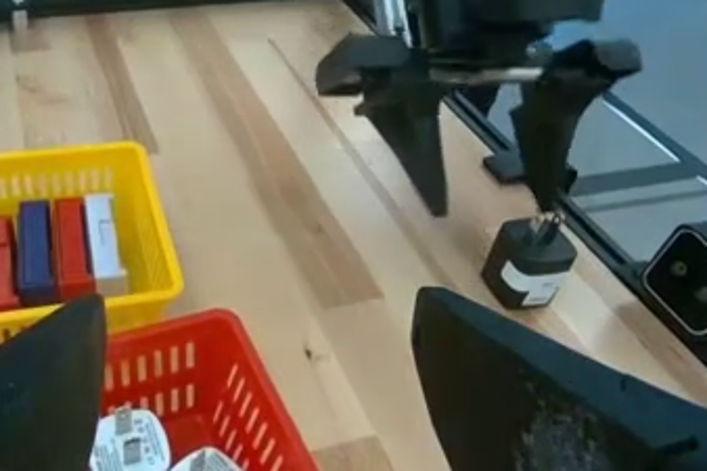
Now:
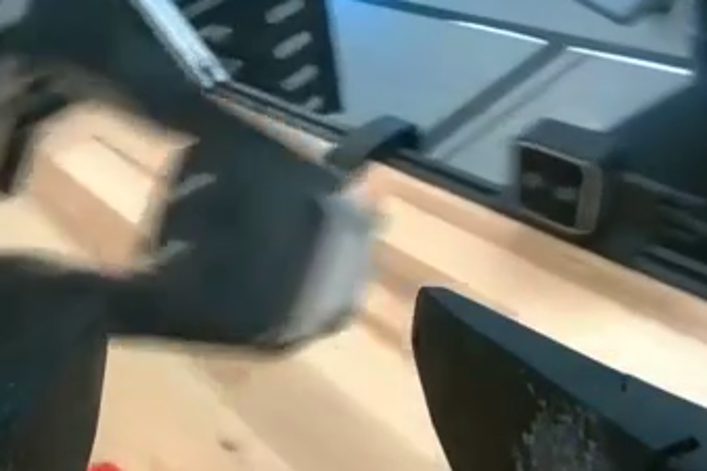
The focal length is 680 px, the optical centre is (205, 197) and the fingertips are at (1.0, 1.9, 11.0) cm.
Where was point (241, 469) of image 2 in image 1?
[313, 375]
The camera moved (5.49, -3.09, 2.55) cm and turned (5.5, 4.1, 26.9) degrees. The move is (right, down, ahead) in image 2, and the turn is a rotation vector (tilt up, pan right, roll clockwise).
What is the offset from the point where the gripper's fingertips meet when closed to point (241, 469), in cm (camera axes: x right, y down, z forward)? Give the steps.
Match in image 1: (313, 375)
Lens distortion: small
With the camera's turn undone = (313, 375) rotated by (-5.5, -4.1, -26.9) degrees = (352, 383)
Disparity in x = 352 - 241 = 111 px
Pixels from centre = 352 - 205 = 147 px
Depth = (focal length * move right - pixels from centre * move ahead) / disparity = (680 * 5.49 - 147 * 2.55) / 111 = (3733.2 - 374.85) / 111 = 3358.35 / 111 = 30.3 cm
Right of the camera = (x - centre x) * depth / focal length = (241 - 205) * 30.3 / 680 = 1.6 cm
Down from the camera = (y - centre y) * depth / focal length = (469 - 197) * 30.3 / 680 = 12.1 cm
From the fingertips = (right, down, depth) - fingertips = (1.6, 12.1, 30.3) - (1.0, 1.9, 11.0) = (0.6, 10.2, 19.3) cm
Between the fingers? no
